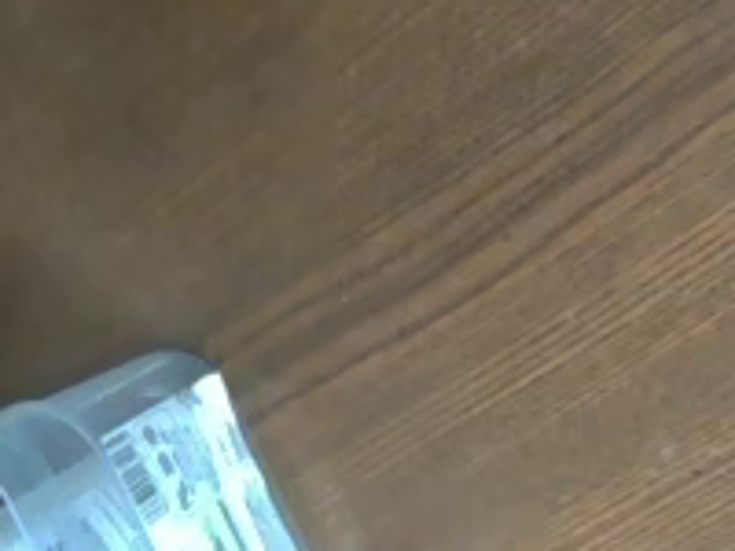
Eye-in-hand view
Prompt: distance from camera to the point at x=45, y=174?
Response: Roughly 36.0 centimetres.

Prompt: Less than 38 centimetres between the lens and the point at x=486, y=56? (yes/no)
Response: Yes.

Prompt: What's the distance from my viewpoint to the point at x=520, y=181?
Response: Roughly 30.8 centimetres.

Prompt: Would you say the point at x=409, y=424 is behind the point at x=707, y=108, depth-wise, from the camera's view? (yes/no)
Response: Yes.

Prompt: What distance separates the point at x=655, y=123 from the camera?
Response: Roughly 29.1 centimetres.

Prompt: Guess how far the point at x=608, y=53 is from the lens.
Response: Roughly 29.2 centimetres.

